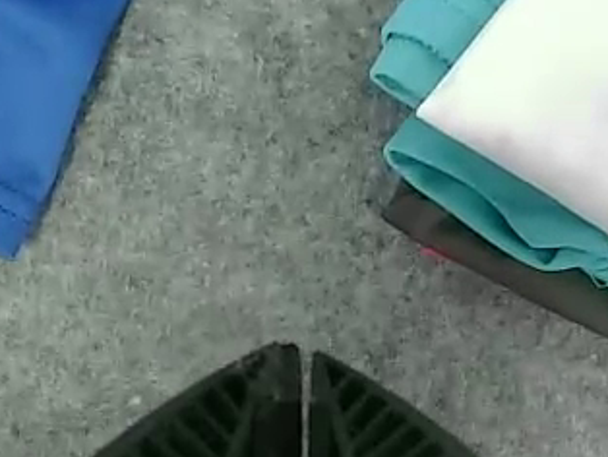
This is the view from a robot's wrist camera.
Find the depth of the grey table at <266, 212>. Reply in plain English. From the lens, the grey table at <266, 212> is about 0.252m away.
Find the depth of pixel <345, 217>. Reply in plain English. From the lens, pixel <345, 217> is about 0.254m away.
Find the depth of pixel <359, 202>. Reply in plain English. From the lens, pixel <359, 202> is about 0.254m away.
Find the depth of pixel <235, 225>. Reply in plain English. From the lens, pixel <235, 225> is about 0.251m away.
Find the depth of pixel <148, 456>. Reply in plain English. From the lens, pixel <148, 456> is about 0.107m away.
